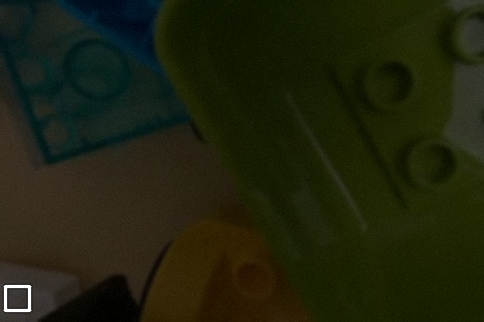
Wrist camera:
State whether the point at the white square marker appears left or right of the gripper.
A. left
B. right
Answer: A
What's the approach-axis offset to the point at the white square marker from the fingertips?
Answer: 1.0 cm
